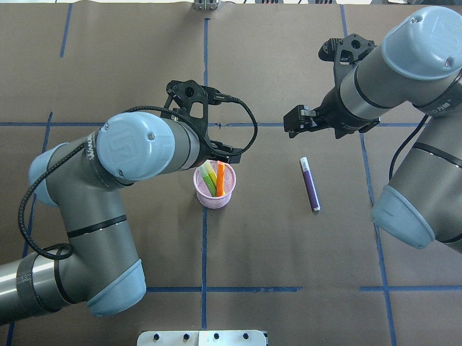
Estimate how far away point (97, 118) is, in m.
0.901
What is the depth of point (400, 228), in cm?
40.3
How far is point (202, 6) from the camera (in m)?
1.016
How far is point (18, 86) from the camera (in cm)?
93.3
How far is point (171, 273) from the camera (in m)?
0.767
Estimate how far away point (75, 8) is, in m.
1.022
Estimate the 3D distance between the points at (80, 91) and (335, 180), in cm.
69.6
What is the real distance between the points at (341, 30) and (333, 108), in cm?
62.1
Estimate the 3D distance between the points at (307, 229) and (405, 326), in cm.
27.8
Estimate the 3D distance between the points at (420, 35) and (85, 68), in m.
0.834
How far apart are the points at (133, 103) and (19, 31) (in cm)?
41.3
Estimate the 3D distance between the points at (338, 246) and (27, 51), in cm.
96.4
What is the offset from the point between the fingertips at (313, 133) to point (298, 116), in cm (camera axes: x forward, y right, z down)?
-10.4, -5.4, -1.7
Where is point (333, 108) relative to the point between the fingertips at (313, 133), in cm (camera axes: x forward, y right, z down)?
-15.3, -1.6, -2.2
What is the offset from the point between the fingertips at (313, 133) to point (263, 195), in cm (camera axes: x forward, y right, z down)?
16.8, -7.1, 13.2
